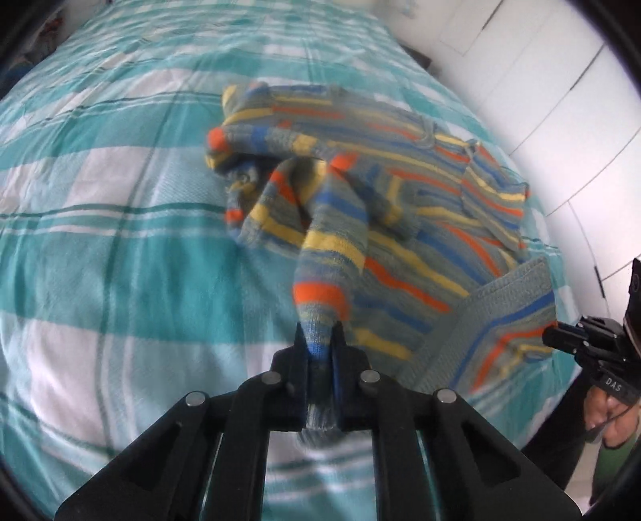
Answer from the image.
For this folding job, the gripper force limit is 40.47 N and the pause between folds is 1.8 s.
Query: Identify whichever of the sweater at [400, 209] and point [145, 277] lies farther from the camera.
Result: The sweater at [400, 209].
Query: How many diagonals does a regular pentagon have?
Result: A regular pentagon has five diagonals.
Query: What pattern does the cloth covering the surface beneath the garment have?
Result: It has a plaid pattern in teal, green and white.
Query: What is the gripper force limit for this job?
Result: 40.47 N
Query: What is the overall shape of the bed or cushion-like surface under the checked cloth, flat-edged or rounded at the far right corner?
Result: Rounded
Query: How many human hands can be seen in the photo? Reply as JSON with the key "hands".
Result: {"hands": 1}
